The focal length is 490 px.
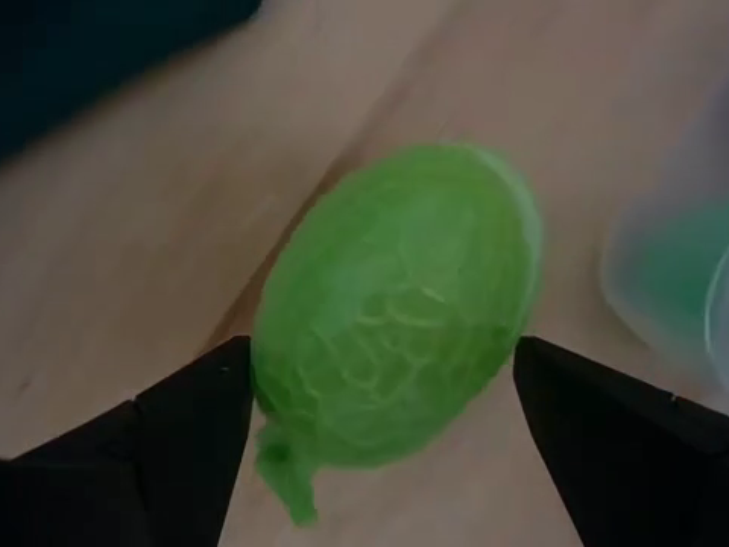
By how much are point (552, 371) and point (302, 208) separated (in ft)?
0.220

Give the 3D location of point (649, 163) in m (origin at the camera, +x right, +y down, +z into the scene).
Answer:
(0.081, -0.031, 0.143)

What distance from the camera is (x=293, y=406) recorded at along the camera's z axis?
0.093 metres

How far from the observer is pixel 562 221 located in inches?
5.50

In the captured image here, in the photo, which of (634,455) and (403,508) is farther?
(403,508)

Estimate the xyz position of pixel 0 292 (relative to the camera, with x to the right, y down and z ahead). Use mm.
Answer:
(-83, 4, 108)

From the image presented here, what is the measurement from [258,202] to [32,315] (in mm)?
59

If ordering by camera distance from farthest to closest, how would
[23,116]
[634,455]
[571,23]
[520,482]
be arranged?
[520,482] → [571,23] → [23,116] → [634,455]

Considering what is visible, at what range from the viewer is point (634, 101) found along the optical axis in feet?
0.455

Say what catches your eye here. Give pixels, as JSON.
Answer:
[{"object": "veined green vegetable", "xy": [394, 318]}]

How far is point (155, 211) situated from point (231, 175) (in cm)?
2.0

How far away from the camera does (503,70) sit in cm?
12.8

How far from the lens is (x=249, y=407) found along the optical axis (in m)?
0.099

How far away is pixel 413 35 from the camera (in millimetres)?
121

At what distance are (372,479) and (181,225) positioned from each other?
8.7 cm

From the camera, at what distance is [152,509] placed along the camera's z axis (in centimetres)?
6.0

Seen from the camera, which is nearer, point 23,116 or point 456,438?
point 23,116

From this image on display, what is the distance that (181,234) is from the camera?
0.115 metres
